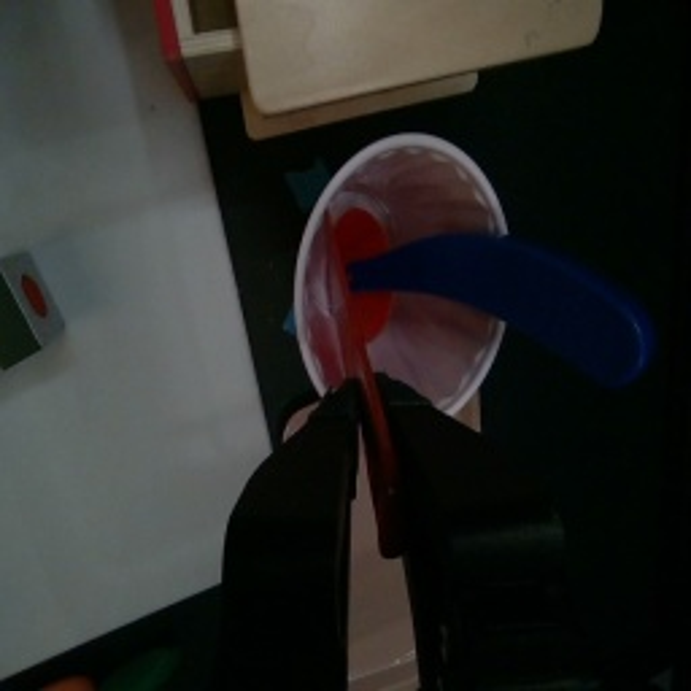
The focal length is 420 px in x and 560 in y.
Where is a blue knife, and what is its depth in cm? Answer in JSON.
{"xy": [527, 306], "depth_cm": 18.2}
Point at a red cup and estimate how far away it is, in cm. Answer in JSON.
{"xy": [406, 230], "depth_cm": 25.7}
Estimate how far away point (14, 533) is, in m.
0.276
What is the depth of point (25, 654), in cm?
29.6
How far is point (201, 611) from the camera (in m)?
0.325
